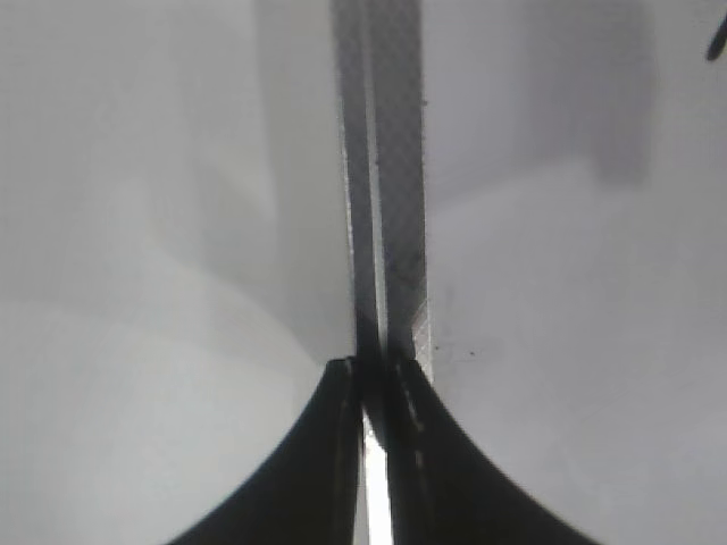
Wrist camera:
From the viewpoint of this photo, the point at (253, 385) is 5.2 inches away.
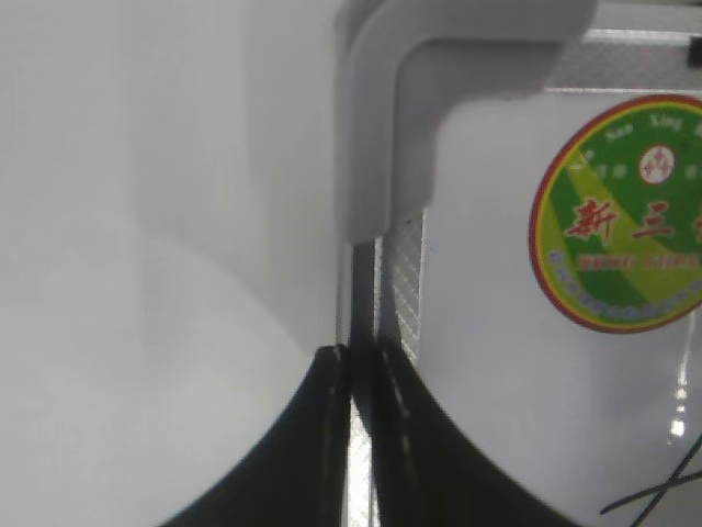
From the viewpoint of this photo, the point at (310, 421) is 3.4 inches away.
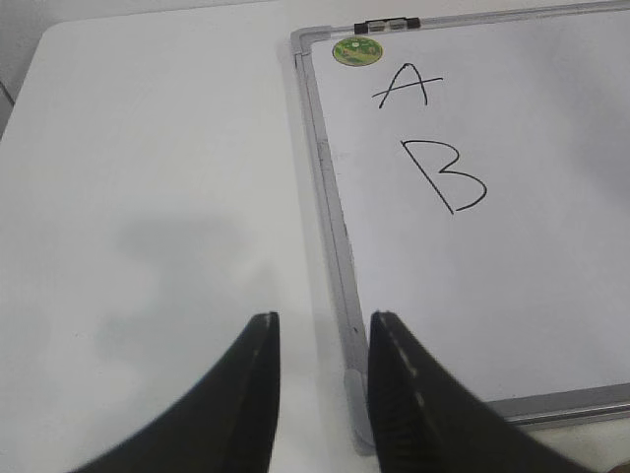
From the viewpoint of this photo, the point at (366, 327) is 13.2 inches away.
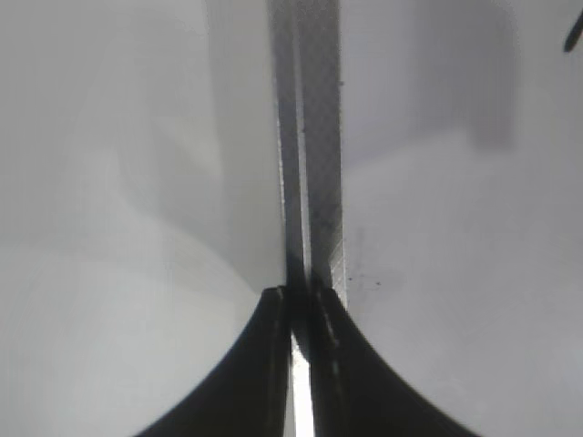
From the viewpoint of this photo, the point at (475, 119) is 4.7 inches away.
